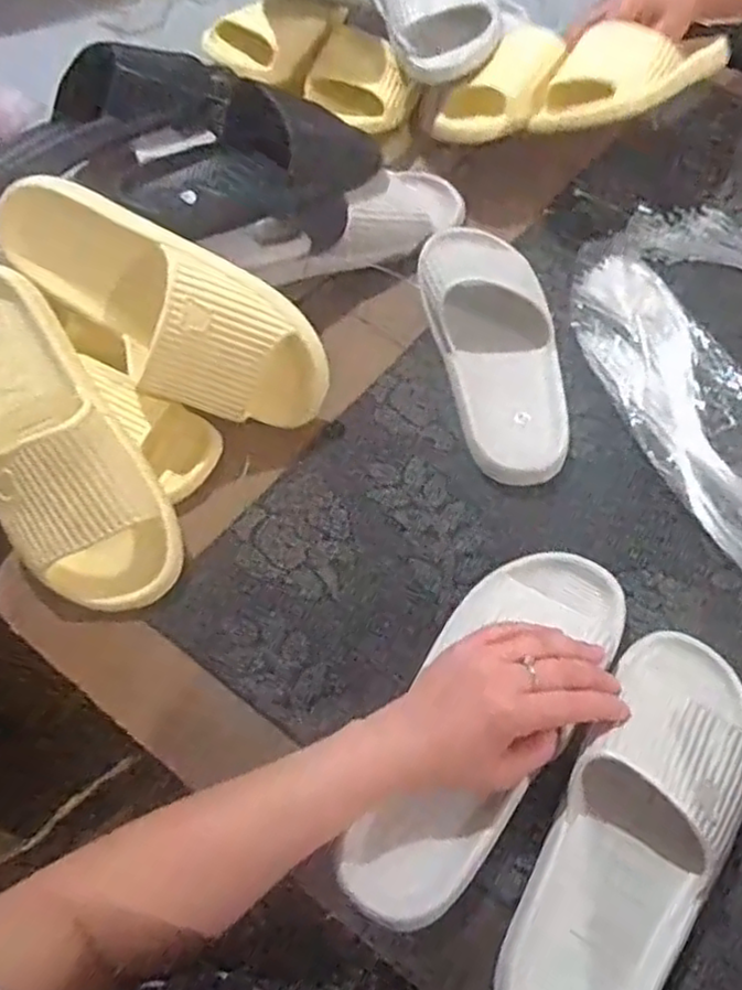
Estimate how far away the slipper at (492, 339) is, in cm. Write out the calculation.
Opposite edges: (458, 226), (540, 484)
Physical size parallel to the image plane ≈ 23.6 cm
Apparent size = √((540 − 458)² + (484 − 226)²) = 271 px
Focal length ≈ 760 px
Depth = focal length × physical size / apparent size = 760 × 23.6 / 271 = 66.2 cm
